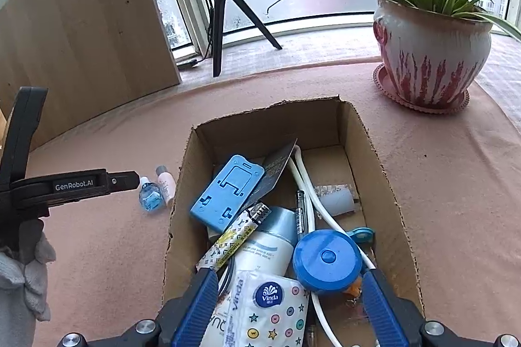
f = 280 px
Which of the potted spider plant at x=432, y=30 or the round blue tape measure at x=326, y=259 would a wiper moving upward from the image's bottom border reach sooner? the round blue tape measure
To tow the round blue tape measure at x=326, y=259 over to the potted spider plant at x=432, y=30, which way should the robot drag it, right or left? right
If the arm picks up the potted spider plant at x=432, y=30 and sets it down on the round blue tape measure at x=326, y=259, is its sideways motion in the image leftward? yes
